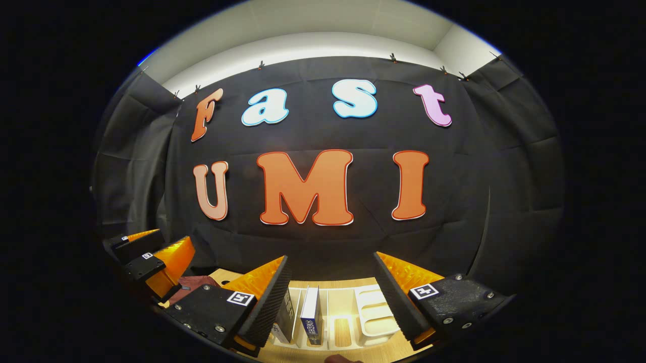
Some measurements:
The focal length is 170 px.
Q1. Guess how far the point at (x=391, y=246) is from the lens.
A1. Depth: 0.659 meters.

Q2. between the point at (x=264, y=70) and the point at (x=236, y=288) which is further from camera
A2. The point at (x=264, y=70) is further away.

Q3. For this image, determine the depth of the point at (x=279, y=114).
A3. About 0.674 meters from the camera.

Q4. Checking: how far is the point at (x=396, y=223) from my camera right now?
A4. 0.649 meters or so.

